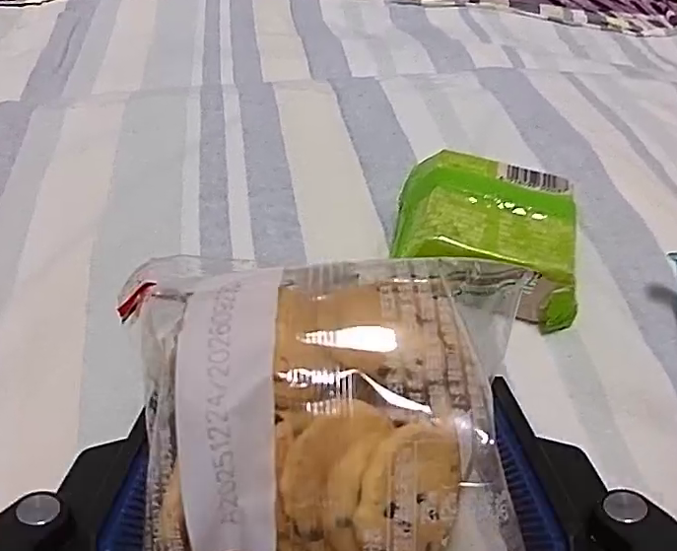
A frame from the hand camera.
Of the two, the spot at (615, 243) and the spot at (664, 375), the one nearest the camera is the spot at (664, 375).
Seen from the camera, the spot at (540, 542) lies at a depth of 76mm.
The direct distance between the spot at (524, 548) and the spot at (134, 369) works out to 137mm.
Of the spot at (624, 406) and the spot at (524, 548), the one sitting further away is the spot at (624, 406).
The camera sees the spot at (134, 369) at a depth of 182mm.
The spot at (209, 127) lies at roughly 278mm from the camera.
distance from the spot at (664, 375) to the spot at (209, 127) is roughly 224mm
